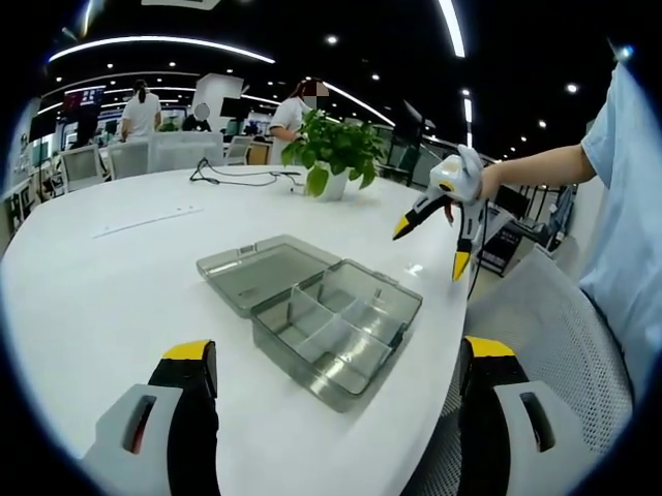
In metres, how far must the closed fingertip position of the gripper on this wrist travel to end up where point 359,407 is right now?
0.091

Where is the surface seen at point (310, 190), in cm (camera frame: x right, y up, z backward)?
(-8.1, 17.9, -67.3)

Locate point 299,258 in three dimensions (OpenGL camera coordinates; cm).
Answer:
(-5.3, -1.7, -31.0)

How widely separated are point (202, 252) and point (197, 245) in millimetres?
27

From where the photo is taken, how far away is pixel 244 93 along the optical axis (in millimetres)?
4282

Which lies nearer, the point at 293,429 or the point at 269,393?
the point at 293,429

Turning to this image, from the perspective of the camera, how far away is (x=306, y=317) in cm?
21.7

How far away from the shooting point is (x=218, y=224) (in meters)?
0.402

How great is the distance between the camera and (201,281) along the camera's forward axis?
0.805 feet

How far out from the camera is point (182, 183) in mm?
616

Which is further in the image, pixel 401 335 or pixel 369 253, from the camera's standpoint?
pixel 369 253

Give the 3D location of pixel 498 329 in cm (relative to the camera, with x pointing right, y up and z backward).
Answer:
(23.3, -11.8, -23.5)

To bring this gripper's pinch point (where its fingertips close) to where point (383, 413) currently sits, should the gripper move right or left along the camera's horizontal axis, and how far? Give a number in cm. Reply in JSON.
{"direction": "right", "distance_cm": 3.8}

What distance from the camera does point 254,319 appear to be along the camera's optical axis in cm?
16.7

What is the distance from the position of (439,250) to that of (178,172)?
108.0 cm

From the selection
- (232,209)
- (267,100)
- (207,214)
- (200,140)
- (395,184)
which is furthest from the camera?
(267,100)

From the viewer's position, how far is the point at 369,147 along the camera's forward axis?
0.658 m

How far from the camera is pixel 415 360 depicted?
0.697 ft

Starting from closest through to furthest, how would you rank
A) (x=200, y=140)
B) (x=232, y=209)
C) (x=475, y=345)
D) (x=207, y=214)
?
(x=475, y=345)
(x=207, y=214)
(x=232, y=209)
(x=200, y=140)

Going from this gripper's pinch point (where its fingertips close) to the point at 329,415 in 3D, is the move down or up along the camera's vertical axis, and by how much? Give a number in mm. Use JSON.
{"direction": "down", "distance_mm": 81}

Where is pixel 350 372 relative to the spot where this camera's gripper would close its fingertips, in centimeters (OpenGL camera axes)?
(1.0, -6.2, -7.0)

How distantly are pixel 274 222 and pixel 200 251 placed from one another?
19.7 cm

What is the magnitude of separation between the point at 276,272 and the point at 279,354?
0.122m

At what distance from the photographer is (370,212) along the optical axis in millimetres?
727

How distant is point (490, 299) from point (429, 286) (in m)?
0.117

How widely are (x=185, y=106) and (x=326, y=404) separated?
20.347 feet

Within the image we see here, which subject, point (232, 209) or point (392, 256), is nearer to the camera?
point (392, 256)
